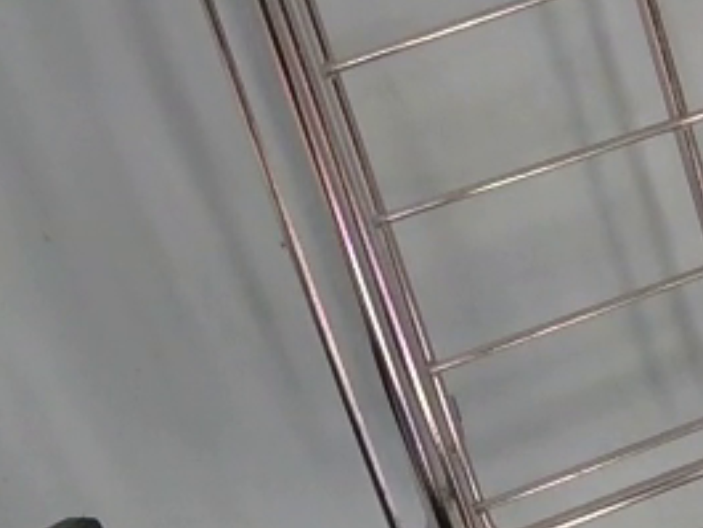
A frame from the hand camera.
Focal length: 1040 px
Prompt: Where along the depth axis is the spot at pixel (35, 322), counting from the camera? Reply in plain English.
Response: Seen from the camera, the spot at pixel (35, 322) lies at a depth of 22.2 cm.

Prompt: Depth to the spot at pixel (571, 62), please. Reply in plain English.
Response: From where the picture was taken, the spot at pixel (571, 62) is about 22.8 cm away.

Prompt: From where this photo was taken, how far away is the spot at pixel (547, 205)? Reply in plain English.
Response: Measured from the camera, the spot at pixel (547, 205) is 22.8 cm away.

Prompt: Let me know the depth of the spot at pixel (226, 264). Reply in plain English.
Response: From the lens, the spot at pixel (226, 264) is about 22.4 cm away.

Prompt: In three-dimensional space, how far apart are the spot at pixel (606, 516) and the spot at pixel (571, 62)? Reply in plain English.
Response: The estimated distance from the spot at pixel (571, 62) to the spot at pixel (606, 516) is 10.1 cm.

